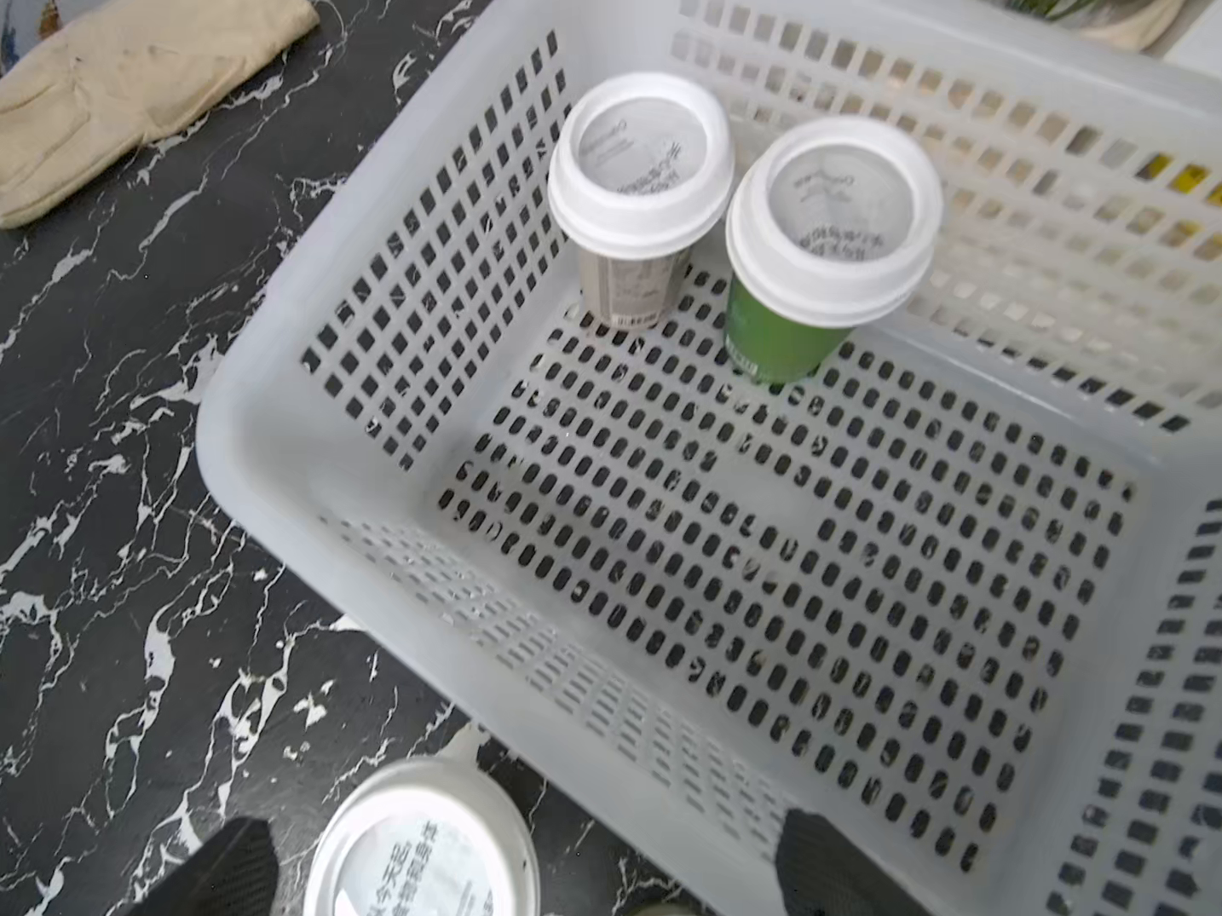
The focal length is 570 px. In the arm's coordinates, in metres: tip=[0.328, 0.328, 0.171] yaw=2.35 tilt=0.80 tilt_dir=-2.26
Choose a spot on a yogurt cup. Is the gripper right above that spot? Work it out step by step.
Yogurt cup: pixel (640, 179)
Going straight down, the gripper lands at: (568, 775)
Offset right in the image ≈ 0.034 m
Offset up in the image ≈ 0.208 m
Image right, in the arm's axes = (cos(yaw), sin(yaw)) = (cos(2.35), sin(2.35)) = (-0.703, 0.711)
Image up, in the arm's axes = (-sin(yaw), cos(yaw)) = (-0.711, -0.703)
Move = offset right · image right + offset up · image up = 0.034 · (-0.703, 0.711) + 0.208 · (-0.711, -0.703) = (-0.172, -0.122) m
New position = tip + move = (0.328, 0.328) + (-0.172, -0.122) = (0.156, 0.206) m
Distance to move = √((-0.172)² + (-0.122)²) = 0.211 m
Lined up (within 0.02 m)? 0.211 ≥ 0.02, so no
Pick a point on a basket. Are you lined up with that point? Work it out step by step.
Basket: pixel (964, 594)
Going straight down, the gripper lands at: (568, 775)
Offset right in the image ≈ 0.166 m
Offset up in the image ≈ 0.069 m
Image right, in the arm's axes = (cos(yaw), sin(yaw)) = (cos(2.35), sin(2.35)) = (-0.703, 0.711)
Image up, in the arm's axes = (-sin(yaw), cos(yaw)) = (-0.711, -0.703)
Move = offset right · image right + offset up · image up = 0.166 · (-0.703, 0.711) + 0.069 · (-0.711, -0.703) = (-0.166, 0.070) m
New position = tip + move = (0.328, 0.328) + (-0.166, 0.070) = (0.162, 0.398) m
Distance to move = √((-0.166)² + 0.070²) = 0.180 m
Lined up (within 0.02 m)? 0.180 ≥ 0.02, so no
